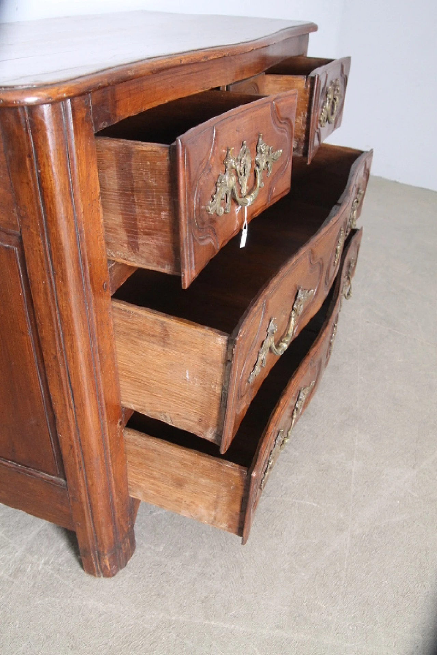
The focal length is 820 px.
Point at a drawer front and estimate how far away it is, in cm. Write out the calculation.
Pixel: (298, 388)
Edges: (243, 542), (361, 230)
Apparent size = sqrt((361 - 243)**2 + (542 - 230)**2) = 334 px
True size ~ 70.4 cm
Distance from the camera = focal length * true size / apparent size = 820 * 70.4 / 334 = 172.8 cm
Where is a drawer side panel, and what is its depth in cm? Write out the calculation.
Pixel: (169, 368)
Edges: (114, 300), (217, 437)
Apparent size = sqrt((217 - 114)**2 + (437 - 300)**2) = 171 px
True size ~ 29.5 cm
Distance from the camera = focal length * true size / apparent size = 820 * 29.5 / 171 = 141.5 cm
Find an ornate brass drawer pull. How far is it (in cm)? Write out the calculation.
Pixel: (285, 435)
Edges: (259, 488), (314, 380)
Apparent size = sqrt((314 - 259)**2 + (488 - 380)**2) = 121 px
True size ~ 24.8 cm
Distance from the camera = focal length * true size / apparent size = 820 * 24.8 / 121 = 168.1 cm
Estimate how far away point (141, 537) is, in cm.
175.9
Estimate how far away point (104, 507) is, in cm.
156.1
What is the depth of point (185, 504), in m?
1.58
